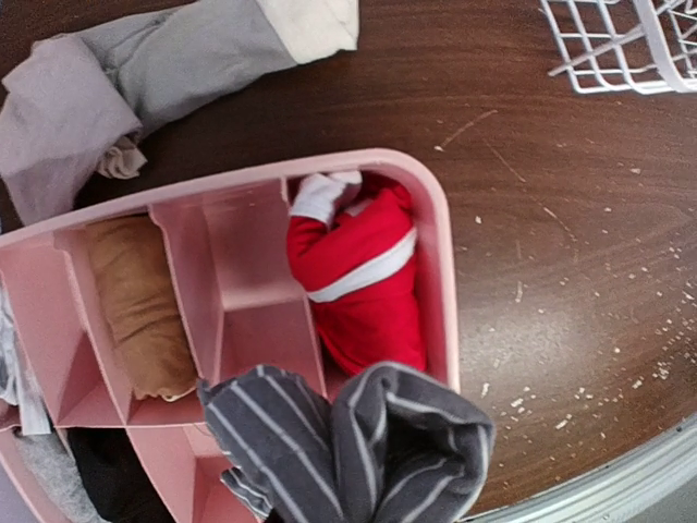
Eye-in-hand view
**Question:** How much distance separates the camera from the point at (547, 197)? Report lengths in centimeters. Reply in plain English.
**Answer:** The point at (547, 197) has a depth from the camera of 23.8cm.

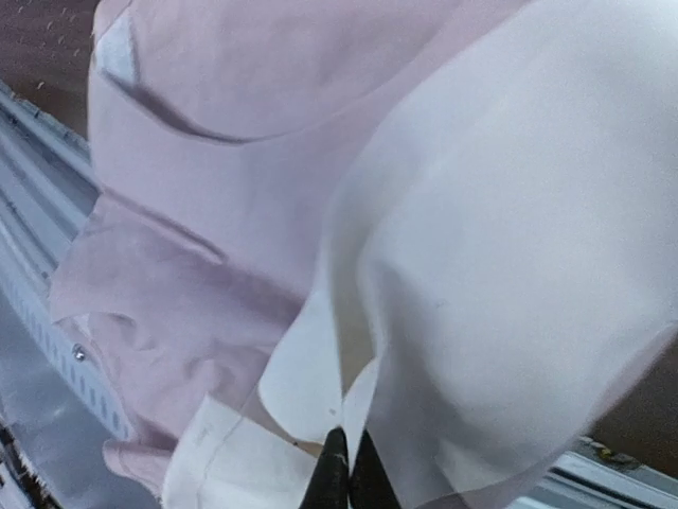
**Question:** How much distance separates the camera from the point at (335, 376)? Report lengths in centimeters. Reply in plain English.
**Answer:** The point at (335, 376) has a depth from the camera of 10.2cm.

